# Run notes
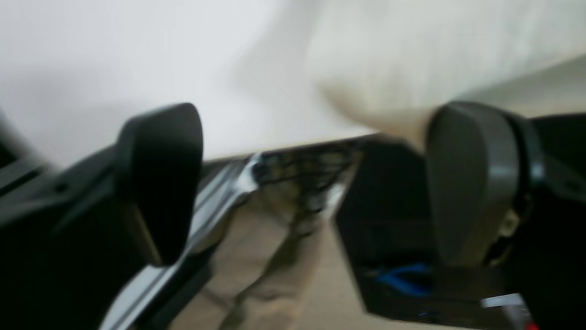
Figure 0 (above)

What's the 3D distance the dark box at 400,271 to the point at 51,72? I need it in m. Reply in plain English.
I'd say 0.493 m.
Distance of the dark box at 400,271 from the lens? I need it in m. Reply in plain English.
0.561 m.
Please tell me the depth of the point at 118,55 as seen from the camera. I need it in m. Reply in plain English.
The point at 118,55 sits about 0.216 m away.
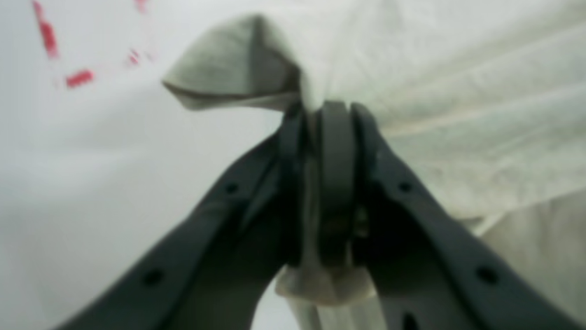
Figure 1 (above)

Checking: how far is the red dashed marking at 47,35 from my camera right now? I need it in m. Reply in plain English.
Approximately 0.267 m.
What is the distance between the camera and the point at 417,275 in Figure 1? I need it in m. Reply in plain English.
It's about 0.072 m away.
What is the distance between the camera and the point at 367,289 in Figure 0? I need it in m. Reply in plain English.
About 0.615 m from the camera.
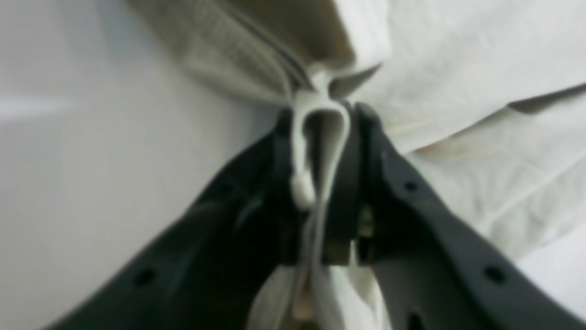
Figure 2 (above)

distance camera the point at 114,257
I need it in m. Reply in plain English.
About 0.119 m.
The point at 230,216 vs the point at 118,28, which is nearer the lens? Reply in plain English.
Pretty sure it's the point at 230,216.
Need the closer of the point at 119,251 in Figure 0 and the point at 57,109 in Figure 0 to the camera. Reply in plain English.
The point at 119,251 in Figure 0 is in front.
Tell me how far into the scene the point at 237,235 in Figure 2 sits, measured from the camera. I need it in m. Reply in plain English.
Estimated at 0.083 m.
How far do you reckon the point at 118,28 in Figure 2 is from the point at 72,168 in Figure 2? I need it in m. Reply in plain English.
0.041 m or so.
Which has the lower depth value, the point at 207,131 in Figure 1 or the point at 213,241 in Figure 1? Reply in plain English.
The closer one is the point at 213,241 in Figure 1.
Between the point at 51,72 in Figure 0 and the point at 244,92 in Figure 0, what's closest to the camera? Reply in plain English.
The point at 244,92 in Figure 0, by the look of it.
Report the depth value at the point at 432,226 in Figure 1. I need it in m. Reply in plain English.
The camera is 0.071 m from the point at 432,226 in Figure 1.
